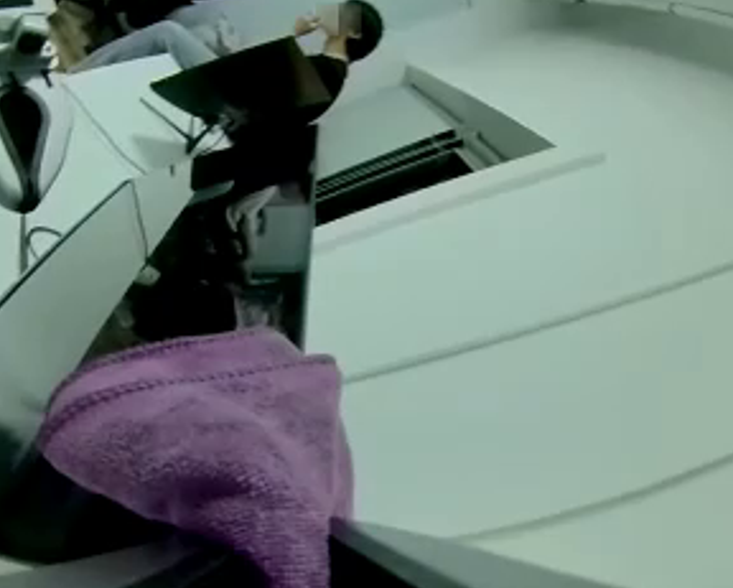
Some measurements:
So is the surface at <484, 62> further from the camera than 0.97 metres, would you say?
yes
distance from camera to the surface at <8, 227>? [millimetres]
434 millimetres
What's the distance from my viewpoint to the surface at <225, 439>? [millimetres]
92 millimetres
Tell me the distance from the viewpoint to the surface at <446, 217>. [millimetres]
981 millimetres
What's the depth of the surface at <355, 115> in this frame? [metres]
2.634 metres
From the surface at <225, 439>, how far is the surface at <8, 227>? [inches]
24.5 inches
